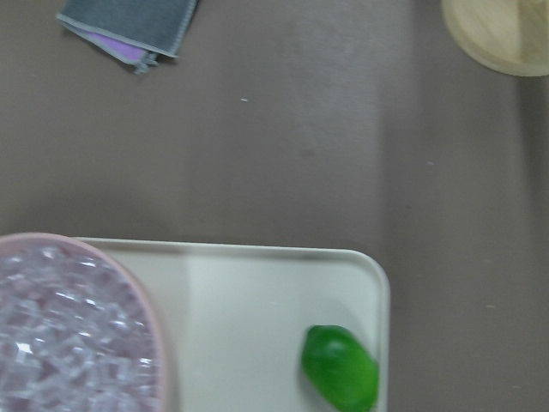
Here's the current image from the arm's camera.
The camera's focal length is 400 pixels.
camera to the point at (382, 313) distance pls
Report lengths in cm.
33.0 centimeters.
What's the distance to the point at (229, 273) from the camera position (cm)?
35.0 centimeters.
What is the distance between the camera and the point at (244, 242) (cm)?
35.5 centimeters.
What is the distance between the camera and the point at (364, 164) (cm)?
35.8 centimeters.
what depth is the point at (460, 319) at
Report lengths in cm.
32.7 centimeters.
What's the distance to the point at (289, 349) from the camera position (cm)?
33.4 centimeters.
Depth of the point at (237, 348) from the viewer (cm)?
33.8 centimeters.
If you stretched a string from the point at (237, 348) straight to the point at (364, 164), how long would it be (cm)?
19.6 centimeters.
